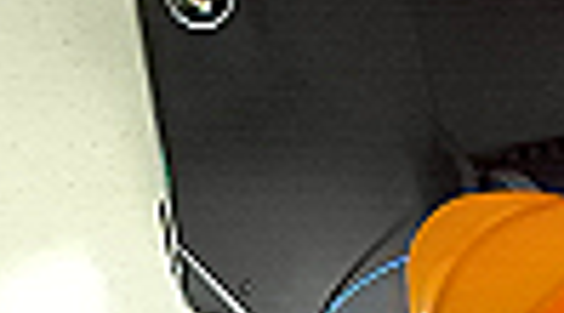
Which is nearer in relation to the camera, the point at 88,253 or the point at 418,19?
the point at 418,19

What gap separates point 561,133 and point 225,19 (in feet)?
1.033

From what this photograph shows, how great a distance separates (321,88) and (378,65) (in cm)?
5.2

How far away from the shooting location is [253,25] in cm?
42.8

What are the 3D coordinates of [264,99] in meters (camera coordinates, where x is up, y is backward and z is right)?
(0.047, -0.422, -0.013)

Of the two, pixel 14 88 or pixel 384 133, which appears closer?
pixel 384 133

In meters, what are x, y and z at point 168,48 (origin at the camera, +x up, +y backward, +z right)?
(0.087, -0.422, -0.090)

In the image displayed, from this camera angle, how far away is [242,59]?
425 millimetres

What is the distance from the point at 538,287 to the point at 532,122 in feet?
1.045

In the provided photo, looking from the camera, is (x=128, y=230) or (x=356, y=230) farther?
(x=128, y=230)

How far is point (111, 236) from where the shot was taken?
71.5cm

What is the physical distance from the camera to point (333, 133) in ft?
1.373

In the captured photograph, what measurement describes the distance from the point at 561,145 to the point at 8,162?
0.657 metres

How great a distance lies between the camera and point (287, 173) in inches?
16.35

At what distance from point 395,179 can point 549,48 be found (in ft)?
0.687

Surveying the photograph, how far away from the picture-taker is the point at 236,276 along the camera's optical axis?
407 millimetres

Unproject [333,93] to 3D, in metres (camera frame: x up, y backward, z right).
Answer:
(0.052, -0.422, 0.043)

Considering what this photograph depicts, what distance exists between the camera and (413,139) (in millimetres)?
415

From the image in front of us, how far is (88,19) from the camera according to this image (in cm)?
70.6

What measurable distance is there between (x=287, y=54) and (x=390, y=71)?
3.42 inches

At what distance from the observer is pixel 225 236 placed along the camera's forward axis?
41.0cm
